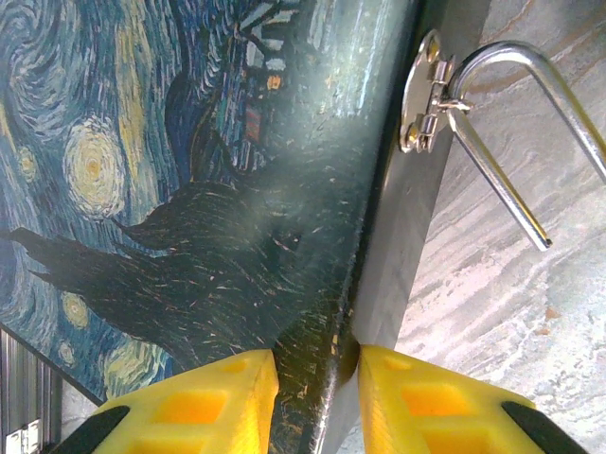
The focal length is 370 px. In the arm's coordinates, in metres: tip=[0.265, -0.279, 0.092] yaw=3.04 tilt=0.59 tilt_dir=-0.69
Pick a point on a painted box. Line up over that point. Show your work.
Painted box: at (180, 189)
Going straight down, the gripper lands at: (312, 367)
Error right in the image ~ -0.035 m
Error up in the image ~ 0.045 m
Image right, in the arm's axes = (cos(yaw), sin(yaw)) = (cos(3.04), sin(3.04)) = (-0.995, 0.101)
Image up, in the arm's axes = (-sin(yaw), cos(yaw)) = (-0.101, -0.995)
Move = error right * image right + error up * image up = -0.035 * (-0.995, 0.101) + 0.045 * (-0.101, -0.995) = (0.030, -0.048) m
Goal = tip + move = (0.265, -0.279) + (0.030, -0.048) = (0.295, -0.327) m
Distance to move = sqrt(0.030**2 + (-0.048)**2) = 0.057 m
Lined up before moving (within 0.02 m)? 0.057 >= 0.02, so no
